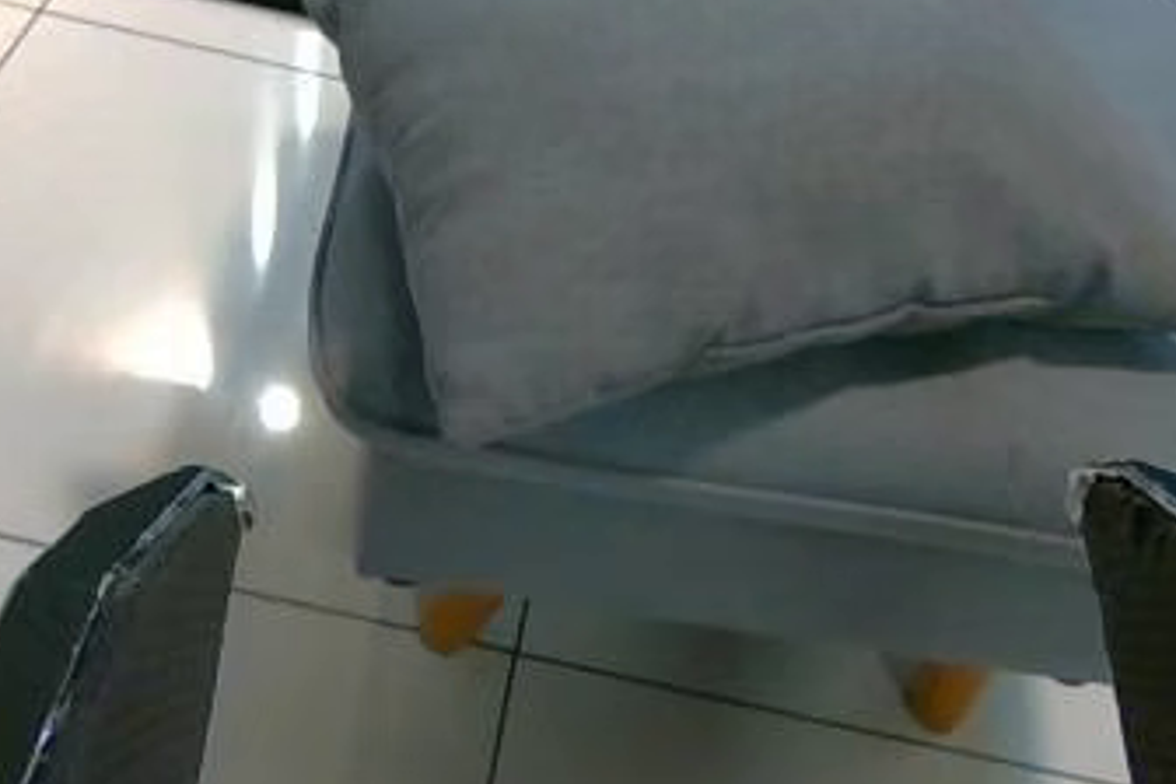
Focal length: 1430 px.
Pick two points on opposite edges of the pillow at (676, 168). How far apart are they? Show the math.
Actual size ≈ 33.5 cm
Endpoints: (399, 209), (1115, 104)
Apparent size = √((1115 - 399)² + (209 - 104)²) = 724 px
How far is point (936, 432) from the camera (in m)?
0.609
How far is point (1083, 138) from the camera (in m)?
0.631
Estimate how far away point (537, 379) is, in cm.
55.3
